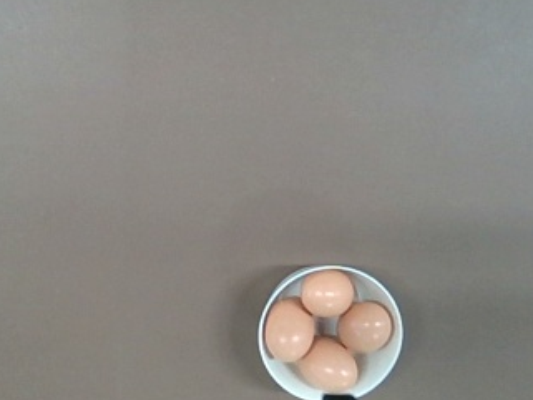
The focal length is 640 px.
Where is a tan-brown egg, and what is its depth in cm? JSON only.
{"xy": [366, 327], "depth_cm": 52.5}
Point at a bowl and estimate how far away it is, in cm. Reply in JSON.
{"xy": [372, 365], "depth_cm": 54.0}
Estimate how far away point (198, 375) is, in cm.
58.3
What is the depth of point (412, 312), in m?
0.57
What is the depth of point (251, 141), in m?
0.55
